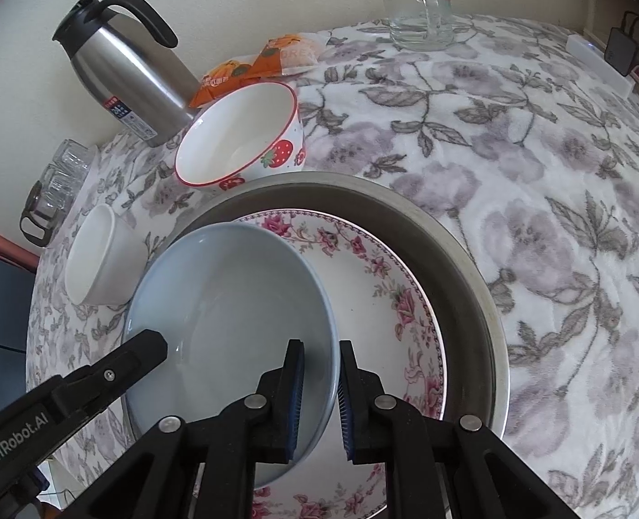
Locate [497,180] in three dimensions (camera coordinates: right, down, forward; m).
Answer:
(0.132, -0.061, 0.172)

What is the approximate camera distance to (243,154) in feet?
0.843

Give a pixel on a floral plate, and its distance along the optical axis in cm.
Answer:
(384, 290), 13.2 cm

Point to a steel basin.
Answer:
(461, 245)

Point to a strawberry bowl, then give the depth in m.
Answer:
[243, 140], 0.254 m

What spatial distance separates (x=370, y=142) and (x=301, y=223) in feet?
0.385

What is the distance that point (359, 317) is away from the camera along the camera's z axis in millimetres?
142

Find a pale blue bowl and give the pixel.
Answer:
(238,300)

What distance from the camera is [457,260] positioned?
11.0 cm

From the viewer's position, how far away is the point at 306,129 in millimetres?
246

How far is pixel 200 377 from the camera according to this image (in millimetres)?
130

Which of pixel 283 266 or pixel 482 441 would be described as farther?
pixel 283 266

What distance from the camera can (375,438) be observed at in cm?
6.2

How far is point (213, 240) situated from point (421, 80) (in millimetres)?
249

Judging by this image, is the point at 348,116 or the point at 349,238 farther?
the point at 348,116

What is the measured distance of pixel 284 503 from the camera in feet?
0.351

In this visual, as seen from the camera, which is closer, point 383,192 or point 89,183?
point 383,192

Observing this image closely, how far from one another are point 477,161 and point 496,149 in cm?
2.4

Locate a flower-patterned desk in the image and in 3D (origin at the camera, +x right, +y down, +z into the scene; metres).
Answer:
(539, 145), at (0.184, -0.099, 0.166)

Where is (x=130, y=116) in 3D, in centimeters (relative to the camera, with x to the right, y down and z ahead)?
(-25.7, -20.1, 28.3)

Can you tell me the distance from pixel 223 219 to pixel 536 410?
23.2 centimetres

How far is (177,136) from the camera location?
1.092 feet
